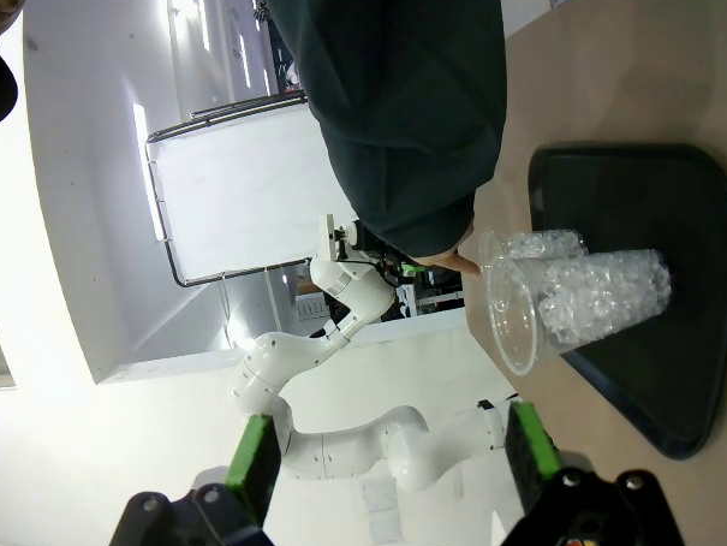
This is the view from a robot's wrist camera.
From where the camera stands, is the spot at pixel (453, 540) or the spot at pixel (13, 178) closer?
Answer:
The spot at pixel (13, 178)
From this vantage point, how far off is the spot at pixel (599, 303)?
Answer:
About 0.28 meters
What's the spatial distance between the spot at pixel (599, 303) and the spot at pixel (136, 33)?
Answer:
About 4.00 meters
